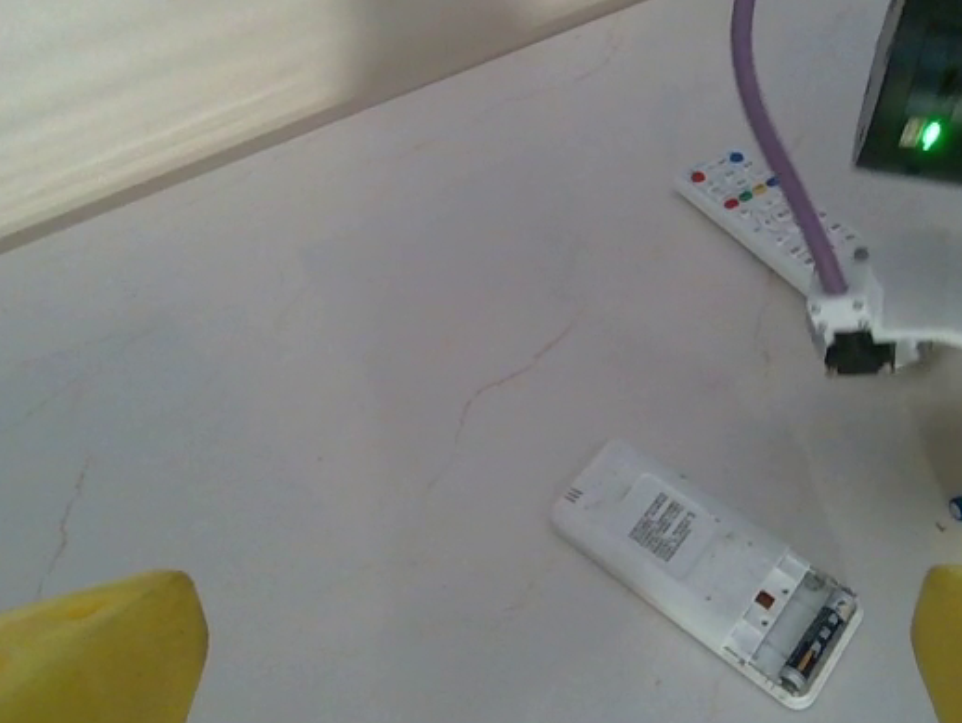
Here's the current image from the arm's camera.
- gripper lateral delta to the remote at (702,571): right by 6.2cm
- the remote at (702,571) forward separation from the fingertips along the tool axis: 15.9cm
